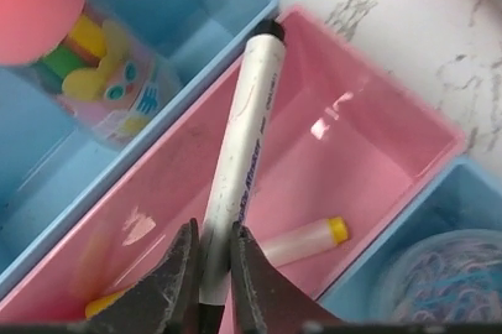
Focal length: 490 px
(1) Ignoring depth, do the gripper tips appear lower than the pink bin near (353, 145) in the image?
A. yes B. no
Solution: A
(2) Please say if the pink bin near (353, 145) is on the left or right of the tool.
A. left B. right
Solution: B
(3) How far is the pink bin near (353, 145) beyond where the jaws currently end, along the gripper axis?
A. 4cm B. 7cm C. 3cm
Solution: B
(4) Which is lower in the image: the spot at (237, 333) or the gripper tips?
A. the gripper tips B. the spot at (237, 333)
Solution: B
